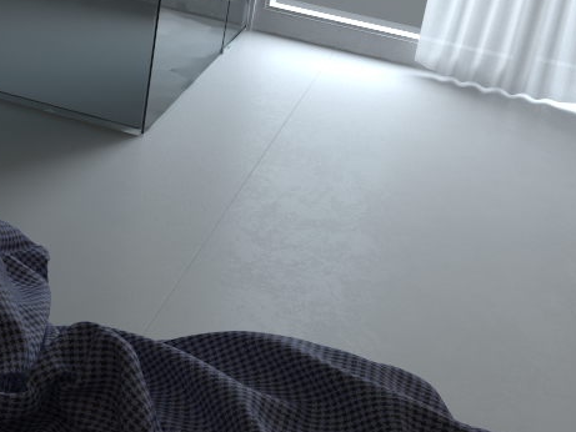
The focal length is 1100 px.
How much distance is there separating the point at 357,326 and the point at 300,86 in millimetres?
1459

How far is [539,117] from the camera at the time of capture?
3995 mm

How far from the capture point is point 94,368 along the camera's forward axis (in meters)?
1.26

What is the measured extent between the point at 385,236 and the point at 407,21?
1.49 meters

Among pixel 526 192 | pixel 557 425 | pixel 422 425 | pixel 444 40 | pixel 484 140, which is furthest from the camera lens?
pixel 444 40

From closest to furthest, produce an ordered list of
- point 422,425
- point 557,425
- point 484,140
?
point 422,425 < point 557,425 < point 484,140

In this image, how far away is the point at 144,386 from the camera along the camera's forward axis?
1.24 meters

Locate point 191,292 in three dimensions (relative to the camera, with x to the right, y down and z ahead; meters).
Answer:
(-0.22, 0.18, 2.60)

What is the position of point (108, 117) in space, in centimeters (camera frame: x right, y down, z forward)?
(-54, -29, 330)

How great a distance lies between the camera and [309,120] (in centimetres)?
362

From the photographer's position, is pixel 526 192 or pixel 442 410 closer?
pixel 442 410

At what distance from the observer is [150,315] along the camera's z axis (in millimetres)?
2483

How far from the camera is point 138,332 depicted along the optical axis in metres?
2.42

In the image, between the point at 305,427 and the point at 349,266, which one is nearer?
the point at 305,427

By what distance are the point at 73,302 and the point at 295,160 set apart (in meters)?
1.06

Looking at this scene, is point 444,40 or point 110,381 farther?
point 444,40

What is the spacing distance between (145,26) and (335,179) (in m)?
0.71

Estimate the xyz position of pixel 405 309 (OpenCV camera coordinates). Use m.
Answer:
(0.27, 0.22, 2.71)

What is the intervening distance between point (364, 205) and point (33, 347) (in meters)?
1.89

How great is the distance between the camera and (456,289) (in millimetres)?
2834

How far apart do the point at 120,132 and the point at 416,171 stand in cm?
90

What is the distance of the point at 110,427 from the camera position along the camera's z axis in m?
1.27

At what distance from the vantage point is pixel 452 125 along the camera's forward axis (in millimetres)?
3796
